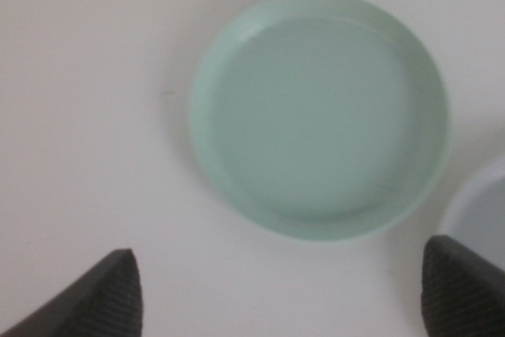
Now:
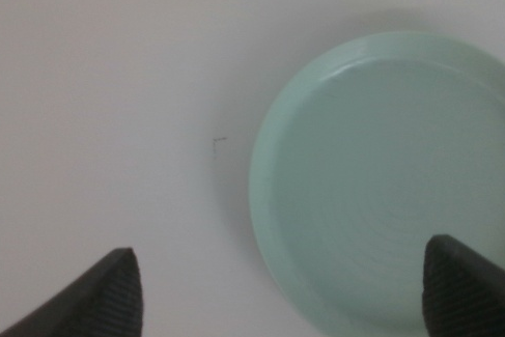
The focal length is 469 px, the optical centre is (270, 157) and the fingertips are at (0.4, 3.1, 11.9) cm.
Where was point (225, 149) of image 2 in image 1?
[173, 100]
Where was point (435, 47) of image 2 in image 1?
[329, 3]
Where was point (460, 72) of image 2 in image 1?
[352, 21]
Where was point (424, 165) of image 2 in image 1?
[331, 98]
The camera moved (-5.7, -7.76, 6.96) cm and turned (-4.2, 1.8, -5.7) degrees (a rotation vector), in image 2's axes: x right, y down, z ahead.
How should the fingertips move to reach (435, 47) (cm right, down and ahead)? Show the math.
Same point in image 1: (329, 3)
Lens distortion: small
With the camera's turn undone = (329, 3) rotated by (4.2, -1.8, 5.7) degrees = (333, -29)
Parallax in x = 333 - 435 = -102 px
Pixels from centre = 333 - 270 = 63 px
Depth = (focal length * move right - pixels from centre * move ahead) / parallax = (469 * (-5.7) - 63 * 6.96) / (-102) = (-2673.3 - 438.48) / (-102) = -3111.78 / (-102) = 30.5 cm
Right of the camera = (x - centre x) * depth / focal length = (435 - 270) * 30.5 / 469 = 10.7 cm
Down from the camera = (y - centre y) * depth / focal length = (47 - 157) * 30.5 / 469 = -7.2 cm
Offset = (right, down, depth) - fingertips = (10.7, -7.2, 30.5) - (0.4, 3.1, 11.9) = (10.3, -10.3, 18.6) cm
Would the fingertips close on that exact spot? no
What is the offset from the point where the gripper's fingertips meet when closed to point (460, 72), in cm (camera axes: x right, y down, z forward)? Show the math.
Same point in image 1: (352, 21)
Lens distortion: small
With the camera's turn undone = (352, 21) rotated by (4.2, -1.8, 5.7) degrees = (354, -8)
Parallax in x = 354 - 460 = -106 px
Pixels from centre = 354 - 270 = 84 px
Depth = (focal length * move right - pixels from centre * move ahead) / parallax = (469 * (-5.7) - 84 * 6.96) / (-106) = (-2673.3 - 584.64) / (-106) = -3257.94 / (-106) = 30.7 cm
Right of the camera = (x - centre x) * depth / focal length = (460 - 270) * 30.7 / 469 = 12.4 cm
Down from the camera = (y - centre y) * depth / focal length = (72 - 157) * 30.7 / 469 = -5.6 cm
Offset = (right, down, depth) - fingertips = (12.4, -5.6, 30.7) - (0.4, 3.1, 11.9) = (12.0, -8.7, 18.8) cm
Would the fingertips close on that exact spot? no
